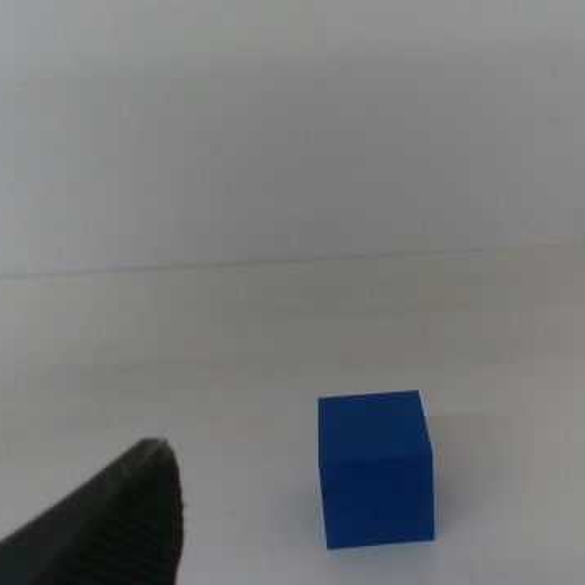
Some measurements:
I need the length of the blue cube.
0.067 m

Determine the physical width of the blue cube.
0.047 m

